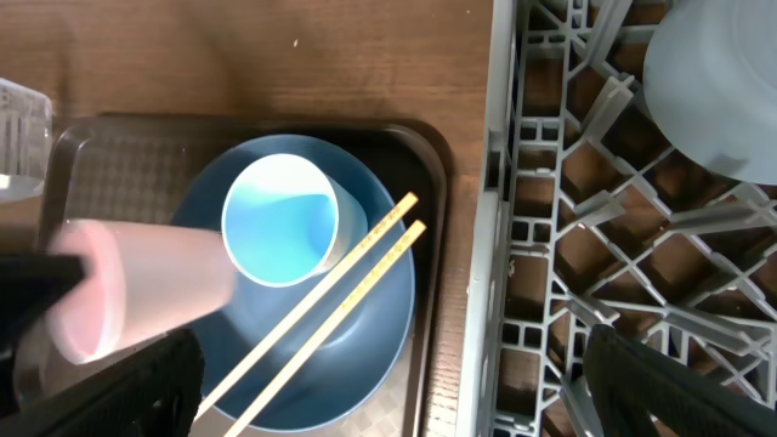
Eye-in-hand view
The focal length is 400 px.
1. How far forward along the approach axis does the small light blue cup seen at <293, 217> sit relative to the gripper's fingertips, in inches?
7.5
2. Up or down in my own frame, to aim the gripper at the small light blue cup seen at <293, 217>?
down
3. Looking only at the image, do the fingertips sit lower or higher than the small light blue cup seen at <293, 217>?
lower
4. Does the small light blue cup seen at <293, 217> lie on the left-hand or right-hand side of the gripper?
left
